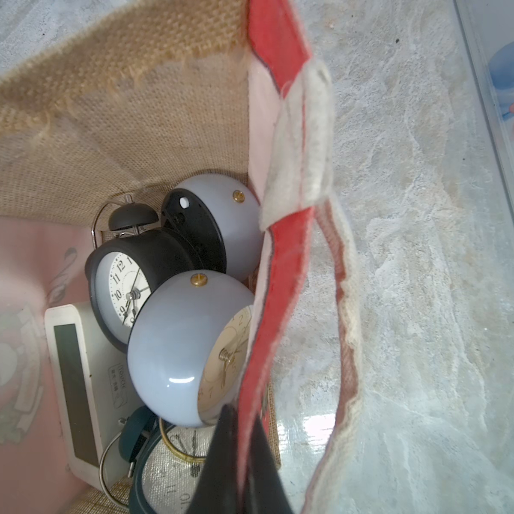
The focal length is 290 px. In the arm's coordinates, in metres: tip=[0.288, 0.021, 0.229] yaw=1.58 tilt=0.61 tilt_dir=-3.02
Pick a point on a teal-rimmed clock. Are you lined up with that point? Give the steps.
Teal-rimmed clock: at (172, 472)
Going straight down, the gripper lands at: (266, 337)
Gap right in the image ≈ -0.067 m
Gap up in the image ≈ -0.079 m
Image right, in the arm's axes = (cos(yaw), sin(yaw)) = (cos(1.58), sin(1.58)) = (-0.009, 1.000)
Image up, in the arm's axes = (-sin(yaw), cos(yaw)) = (-1.000, -0.009)
Move = gap right × image right + gap up × image up = -0.067 × (-0.009, 1.000) + (-0.079) × (-1.000, -0.009) = (0.080, -0.066) m
Target = tip + move = (0.288, 0.021) + (0.080, -0.066) = (0.368, -0.045) m
Distance to move = √(0.080² + (-0.066)²) = 0.104 m
Lined up (within 0.02 m)? 0.104 ≥ 0.02, so no
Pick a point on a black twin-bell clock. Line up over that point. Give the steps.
Black twin-bell clock: at (127, 270)
Going straight down, the gripper lands at: (266, 337)
Gap right in the image ≈ -0.097 m
Gap up in the image ≈ 0.057 m
Image right, in the arm's axes = (cos(yaw), sin(yaw)) = (cos(1.58), sin(1.58)) = (-0.009, 1.000)
Image up, in the arm's axes = (-sin(yaw), cos(yaw)) = (-1.000, -0.009)
Move = gap right × image right + gap up × image up = -0.097 × (-0.009, 1.000) + 0.057 × (-1.000, -0.009) = (-0.056, -0.098) m
Target = tip + move = (0.288, 0.021) + (-0.056, -0.098) = (0.232, -0.077) m
Distance to move = √((-0.056)² + (-0.098)²) = 0.113 m
Lined up already (within 0.02 m)? 0.113 ≥ 0.02, so no
